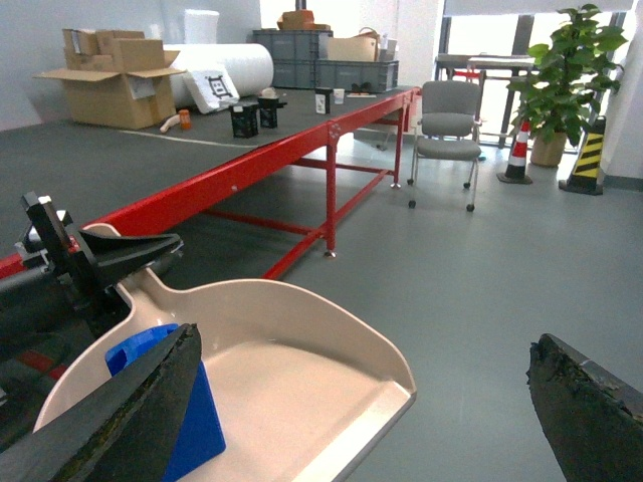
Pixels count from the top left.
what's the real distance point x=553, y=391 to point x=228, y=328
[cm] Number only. 27.6
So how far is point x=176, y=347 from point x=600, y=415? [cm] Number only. 8.6
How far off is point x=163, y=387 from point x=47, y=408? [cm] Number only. 20.2
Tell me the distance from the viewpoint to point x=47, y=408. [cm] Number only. 22.5
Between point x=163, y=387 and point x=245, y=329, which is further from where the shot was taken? point x=245, y=329
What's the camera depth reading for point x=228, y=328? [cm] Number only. 33.0
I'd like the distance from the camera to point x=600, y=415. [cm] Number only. 7.7
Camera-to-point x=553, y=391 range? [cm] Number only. 9.0
